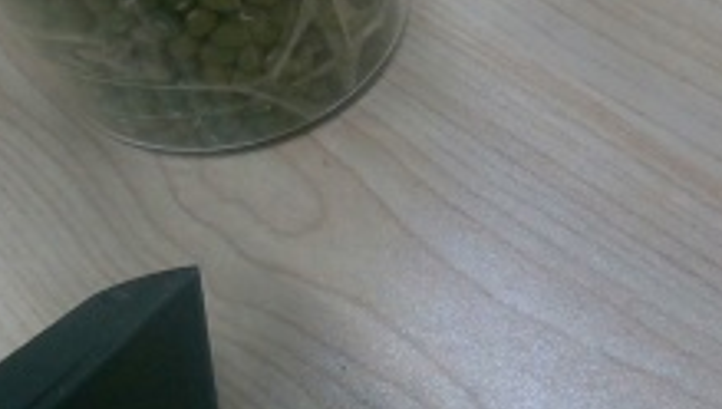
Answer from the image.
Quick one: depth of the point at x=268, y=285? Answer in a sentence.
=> The range from the camera to the point at x=268, y=285 is 124 millimeters.
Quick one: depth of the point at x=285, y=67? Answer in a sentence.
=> The range from the camera to the point at x=285, y=67 is 137 millimeters.
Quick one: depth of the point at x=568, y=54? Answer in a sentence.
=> The range from the camera to the point at x=568, y=54 is 138 millimeters.
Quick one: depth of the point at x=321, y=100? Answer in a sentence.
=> The range from the camera to the point at x=321, y=100 is 145 millimeters.
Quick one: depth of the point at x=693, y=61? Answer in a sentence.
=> The range from the camera to the point at x=693, y=61 is 132 millimeters.
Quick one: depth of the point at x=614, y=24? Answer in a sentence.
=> The range from the camera to the point at x=614, y=24 is 140 millimeters.
